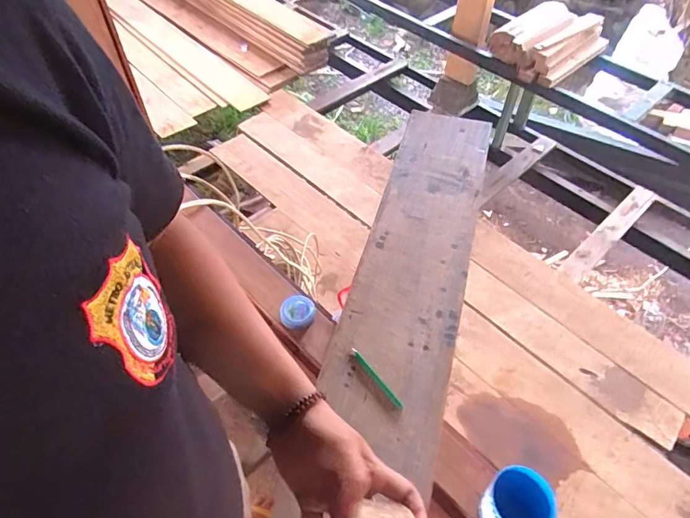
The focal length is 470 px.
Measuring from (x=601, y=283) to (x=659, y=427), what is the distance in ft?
4.17

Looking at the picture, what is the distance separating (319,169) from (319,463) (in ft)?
5.62

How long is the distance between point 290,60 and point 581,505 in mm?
2245

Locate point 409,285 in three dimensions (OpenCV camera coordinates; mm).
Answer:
(109, 44, 786)

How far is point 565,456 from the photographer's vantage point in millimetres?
1339

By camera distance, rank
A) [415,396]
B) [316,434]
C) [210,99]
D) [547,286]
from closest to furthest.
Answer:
[316,434]
[415,396]
[547,286]
[210,99]

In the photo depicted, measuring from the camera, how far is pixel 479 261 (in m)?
1.81

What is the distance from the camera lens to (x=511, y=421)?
141.3 cm

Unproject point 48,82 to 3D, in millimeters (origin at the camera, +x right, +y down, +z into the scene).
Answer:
(-133, -79, 210)

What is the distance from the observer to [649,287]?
2.50m

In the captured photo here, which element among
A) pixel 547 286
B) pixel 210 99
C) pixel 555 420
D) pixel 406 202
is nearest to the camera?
pixel 406 202

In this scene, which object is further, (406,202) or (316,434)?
(406,202)

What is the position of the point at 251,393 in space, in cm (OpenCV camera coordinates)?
(-8.5, 12.3, 42.8)

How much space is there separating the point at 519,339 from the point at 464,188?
83.0 cm

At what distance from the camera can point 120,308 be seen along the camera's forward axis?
20.8 cm

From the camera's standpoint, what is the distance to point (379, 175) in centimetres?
200.0

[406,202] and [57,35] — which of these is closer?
[57,35]

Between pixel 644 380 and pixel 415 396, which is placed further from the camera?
pixel 644 380

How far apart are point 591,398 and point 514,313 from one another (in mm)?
342

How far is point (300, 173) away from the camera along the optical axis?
6.643 feet

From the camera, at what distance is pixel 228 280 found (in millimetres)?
442

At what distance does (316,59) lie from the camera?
2.34 m

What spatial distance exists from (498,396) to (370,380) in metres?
0.93
